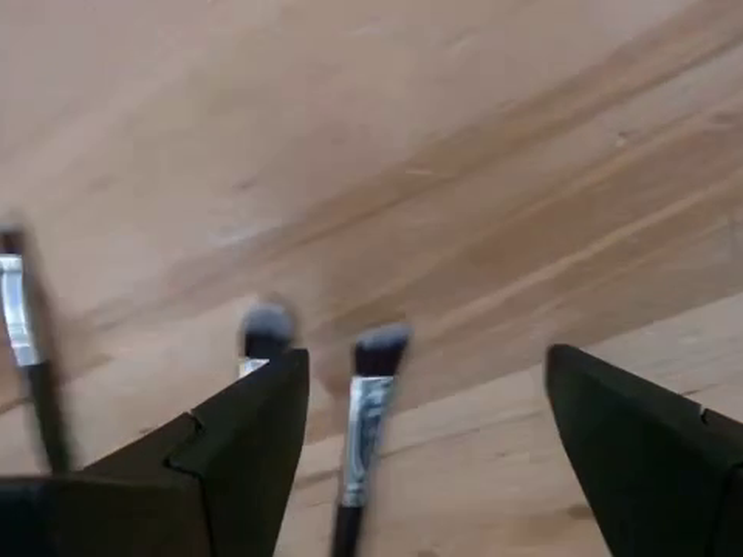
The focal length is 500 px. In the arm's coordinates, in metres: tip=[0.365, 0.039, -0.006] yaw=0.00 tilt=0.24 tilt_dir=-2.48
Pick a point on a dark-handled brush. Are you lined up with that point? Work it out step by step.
Dark-handled brush: at (383, 342)
Where the gripper would land: (441, 351)
Offset right in the picture ≈ -0.014 m
Offset up in the picture ≈ 0.001 m
Picture right, in the arm's axes = (cos(yaw), sin(yaw)) = (cos(0.00), sin(0.00)) = (1.000, 0.000)
Picture up, in the arm's axes = (-sin(yaw), cos(yaw)) = (0.000, 1.000)
Move = offset right * picture right + offset up * picture up = -0.014 * (1.000, 0.000) + 0.001 * (0.000, 1.000) = (-0.014, 0.001) m
Target = tip + move = (0.365, 0.039) + (-0.014, 0.001) = (0.351, 0.040) m
Distance to move = sqrt((-0.014)^2 + 0.001^2) = 0.014 m
Lined up (within 0.02 m)? 0.014 < 0.02, so yes
